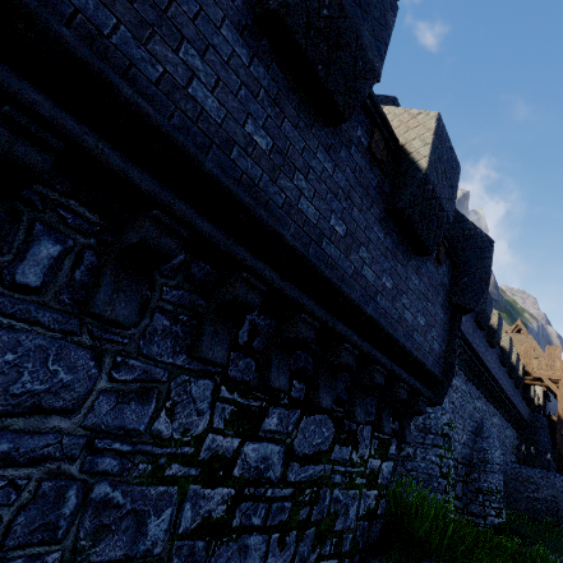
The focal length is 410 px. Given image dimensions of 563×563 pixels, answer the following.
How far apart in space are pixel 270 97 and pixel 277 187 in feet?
2.69

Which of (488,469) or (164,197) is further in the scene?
(488,469)

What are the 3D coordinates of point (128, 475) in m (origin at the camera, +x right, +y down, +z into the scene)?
(-1.16, 1.51, 3.37)

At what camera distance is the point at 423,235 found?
19.9 ft

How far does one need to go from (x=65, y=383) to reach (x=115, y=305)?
607 mm

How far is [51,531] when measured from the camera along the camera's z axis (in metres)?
2.97

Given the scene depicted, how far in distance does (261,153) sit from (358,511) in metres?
5.41

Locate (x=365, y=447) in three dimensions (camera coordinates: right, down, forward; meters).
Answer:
(1.35, 2.60, 6.32)

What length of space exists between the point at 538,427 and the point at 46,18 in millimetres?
43009

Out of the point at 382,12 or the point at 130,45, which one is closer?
the point at 130,45

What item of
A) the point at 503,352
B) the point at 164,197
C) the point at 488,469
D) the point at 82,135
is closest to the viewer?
the point at 82,135

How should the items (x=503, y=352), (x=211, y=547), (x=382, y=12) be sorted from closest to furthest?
(x=211, y=547)
(x=382, y=12)
(x=503, y=352)

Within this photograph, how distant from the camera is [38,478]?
9.54 feet

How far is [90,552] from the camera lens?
3160mm

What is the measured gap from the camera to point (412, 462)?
1371 centimetres

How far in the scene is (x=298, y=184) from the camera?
4167mm

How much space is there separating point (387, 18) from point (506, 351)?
25021mm

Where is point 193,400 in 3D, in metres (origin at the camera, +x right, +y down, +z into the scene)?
(-0.77, 1.07, 3.83)

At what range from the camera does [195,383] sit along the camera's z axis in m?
3.84

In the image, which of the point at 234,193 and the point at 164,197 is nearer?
the point at 164,197

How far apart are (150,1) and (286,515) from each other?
5130 millimetres

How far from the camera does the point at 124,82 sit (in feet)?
8.99

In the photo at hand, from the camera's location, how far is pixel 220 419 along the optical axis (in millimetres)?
4066
